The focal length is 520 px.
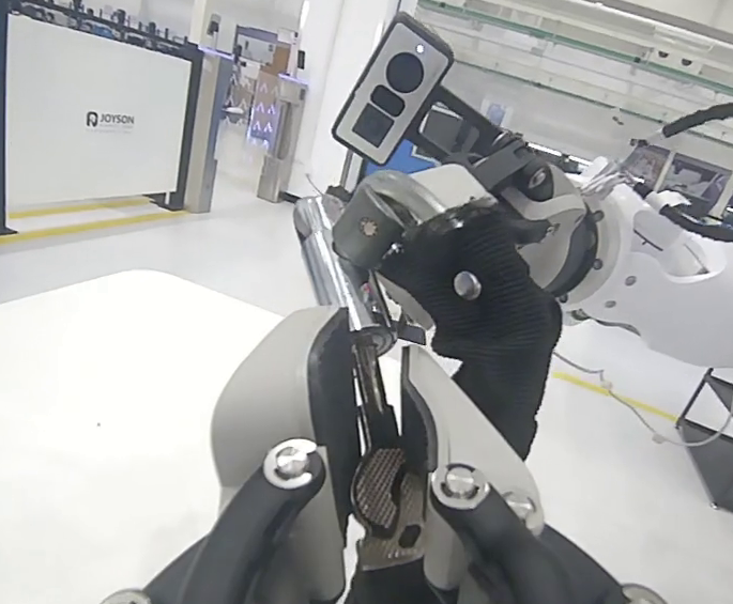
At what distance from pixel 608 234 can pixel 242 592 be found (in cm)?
27.0

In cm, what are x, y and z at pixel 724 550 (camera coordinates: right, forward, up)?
(140.8, 183.2, -96.4)

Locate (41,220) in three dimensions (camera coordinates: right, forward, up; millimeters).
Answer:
(-1886, 3006, 473)

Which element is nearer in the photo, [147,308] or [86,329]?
[86,329]

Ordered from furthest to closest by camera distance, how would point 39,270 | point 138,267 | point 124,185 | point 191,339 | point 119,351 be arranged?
1. point 124,185
2. point 138,267
3. point 39,270
4. point 191,339
5. point 119,351

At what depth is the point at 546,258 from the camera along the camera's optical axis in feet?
0.796

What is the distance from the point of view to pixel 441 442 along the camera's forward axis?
97mm

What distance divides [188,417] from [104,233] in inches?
119.16

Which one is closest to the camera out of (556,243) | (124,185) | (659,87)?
(556,243)

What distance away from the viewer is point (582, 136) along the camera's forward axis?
559.8 cm

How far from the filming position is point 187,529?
1.122 ft

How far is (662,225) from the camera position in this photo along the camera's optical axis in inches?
11.66

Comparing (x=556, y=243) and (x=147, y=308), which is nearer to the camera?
(x=556, y=243)

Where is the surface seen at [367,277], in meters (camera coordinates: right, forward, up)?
(0.000, 0.147, 0.007)

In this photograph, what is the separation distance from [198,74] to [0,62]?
139.9 cm

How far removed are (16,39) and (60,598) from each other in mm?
2995

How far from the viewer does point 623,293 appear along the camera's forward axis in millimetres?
314

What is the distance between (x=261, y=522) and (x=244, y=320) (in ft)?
2.088

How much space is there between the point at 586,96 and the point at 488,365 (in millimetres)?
6240

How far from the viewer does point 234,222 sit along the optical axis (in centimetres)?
406.9

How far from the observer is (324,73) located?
15.020 feet

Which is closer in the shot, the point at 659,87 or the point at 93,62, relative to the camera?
the point at 93,62

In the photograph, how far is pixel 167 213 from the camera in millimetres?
3818
